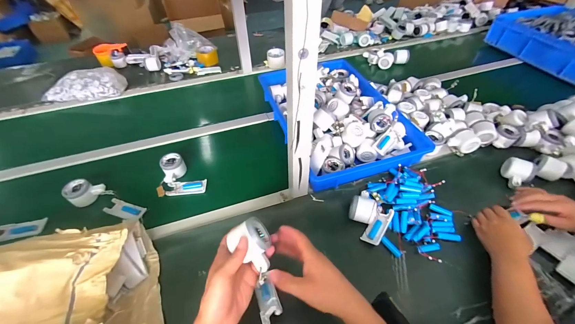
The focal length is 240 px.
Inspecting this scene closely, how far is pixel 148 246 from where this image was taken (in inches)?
21.58

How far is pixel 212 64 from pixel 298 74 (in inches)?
38.08

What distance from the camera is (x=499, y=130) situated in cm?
76.0

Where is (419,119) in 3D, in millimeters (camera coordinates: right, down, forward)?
(425, -137, 789)

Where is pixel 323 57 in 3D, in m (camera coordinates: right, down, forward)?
(0.185, -0.544, 1.269)

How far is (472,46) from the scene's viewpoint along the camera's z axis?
1.546 meters

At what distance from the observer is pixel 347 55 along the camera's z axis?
127.6 cm

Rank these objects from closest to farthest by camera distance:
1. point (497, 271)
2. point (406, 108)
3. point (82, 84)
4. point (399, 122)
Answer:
point (497, 271) → point (399, 122) → point (406, 108) → point (82, 84)

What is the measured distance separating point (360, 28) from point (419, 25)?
330 mm

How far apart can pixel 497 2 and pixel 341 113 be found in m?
1.652

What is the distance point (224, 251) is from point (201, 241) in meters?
0.180

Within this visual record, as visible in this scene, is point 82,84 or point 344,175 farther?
point 82,84

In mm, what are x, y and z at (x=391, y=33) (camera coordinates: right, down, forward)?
(602, -744, 1419)

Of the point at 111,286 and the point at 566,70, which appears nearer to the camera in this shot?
the point at 111,286

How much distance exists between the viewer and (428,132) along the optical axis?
0.760 m

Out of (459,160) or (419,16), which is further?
(419,16)

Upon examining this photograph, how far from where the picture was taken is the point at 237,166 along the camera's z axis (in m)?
1.032

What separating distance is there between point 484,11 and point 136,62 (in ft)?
6.805

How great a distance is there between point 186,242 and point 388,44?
4.594ft

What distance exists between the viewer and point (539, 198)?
1.955 feet

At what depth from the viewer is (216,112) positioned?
4.175 ft

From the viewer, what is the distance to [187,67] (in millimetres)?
1160

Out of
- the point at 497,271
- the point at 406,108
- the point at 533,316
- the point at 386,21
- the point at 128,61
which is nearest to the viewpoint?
the point at 533,316
